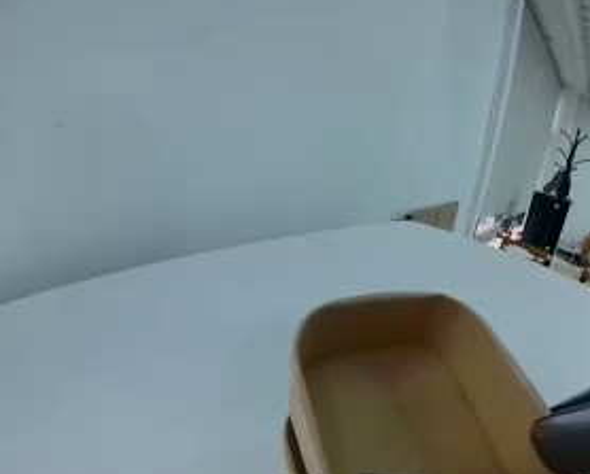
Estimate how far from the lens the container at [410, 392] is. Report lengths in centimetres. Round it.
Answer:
~14 cm
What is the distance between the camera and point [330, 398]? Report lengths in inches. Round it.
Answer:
~5 in
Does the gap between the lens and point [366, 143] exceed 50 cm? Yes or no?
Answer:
yes
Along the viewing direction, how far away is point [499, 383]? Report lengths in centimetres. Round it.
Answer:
~13 cm
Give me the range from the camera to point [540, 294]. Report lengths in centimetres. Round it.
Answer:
~41 cm
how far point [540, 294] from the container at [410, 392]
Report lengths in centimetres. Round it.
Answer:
~42 cm
